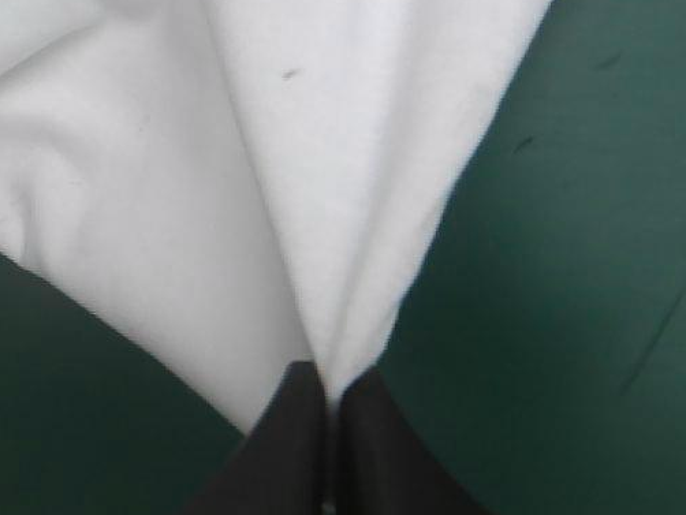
The distance between the camera and the point at (488, 247) comes out to 20.2 cm.
Of the two, the point at (666, 29) and the point at (126, 415), the farther is the point at (126, 415).
The camera depth at the point at (193, 392) is 22.2 cm.
The point at (648, 122) lies at roughly 19.1 cm from the camera.
The point at (666, 29) lies at a distance from the point at (488, 247) of about 7.7 cm.
